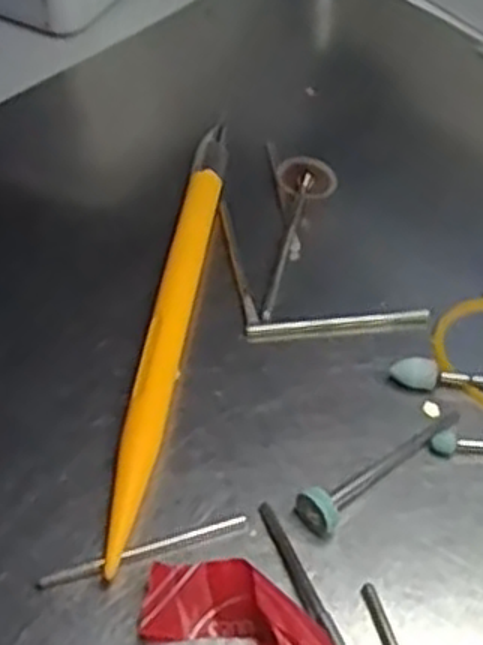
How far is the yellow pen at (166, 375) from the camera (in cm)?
22.7
